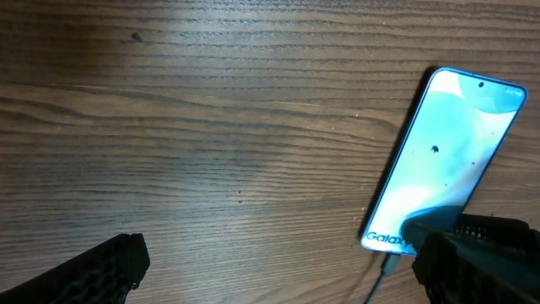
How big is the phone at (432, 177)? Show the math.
Physical size ≈ 15.8 cm
Edges: (396, 252), (483, 76)
Apparent size = √((483 - 396)² + (252 - 76)²) = 196 px
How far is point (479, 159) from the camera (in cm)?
21.4
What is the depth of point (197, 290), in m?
0.208
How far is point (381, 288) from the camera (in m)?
0.301
